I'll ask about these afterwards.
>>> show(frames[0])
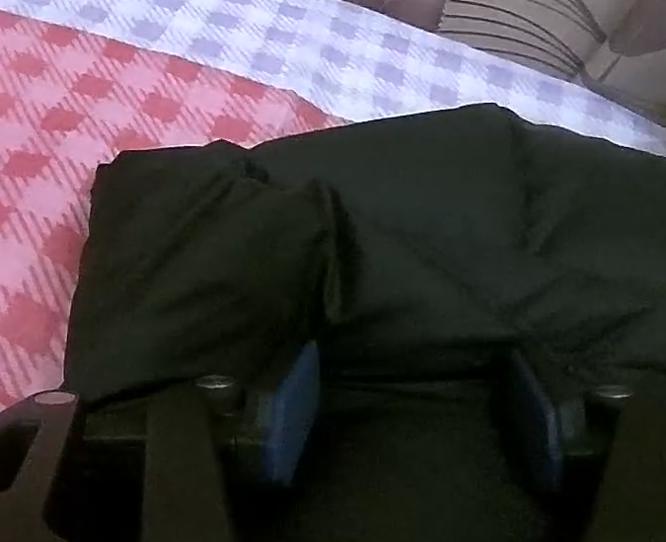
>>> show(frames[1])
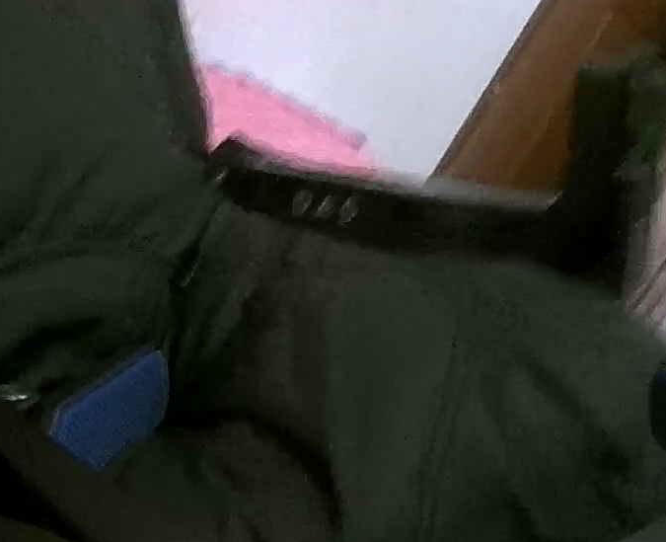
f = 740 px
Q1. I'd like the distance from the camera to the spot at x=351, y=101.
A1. Around 0.816 m.

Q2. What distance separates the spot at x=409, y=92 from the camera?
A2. Around 0.868 m.

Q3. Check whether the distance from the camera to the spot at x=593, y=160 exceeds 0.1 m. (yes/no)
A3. Yes.

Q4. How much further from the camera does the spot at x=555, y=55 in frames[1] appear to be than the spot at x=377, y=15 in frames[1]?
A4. Around 0.242 m.

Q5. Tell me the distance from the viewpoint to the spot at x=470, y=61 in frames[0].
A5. Around 0.337 m.

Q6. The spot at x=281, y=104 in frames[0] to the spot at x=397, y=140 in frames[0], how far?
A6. Around 0.101 m.

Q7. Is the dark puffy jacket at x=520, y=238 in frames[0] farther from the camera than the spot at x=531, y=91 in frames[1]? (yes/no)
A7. No.

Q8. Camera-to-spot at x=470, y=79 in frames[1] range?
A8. Around 0.923 m.

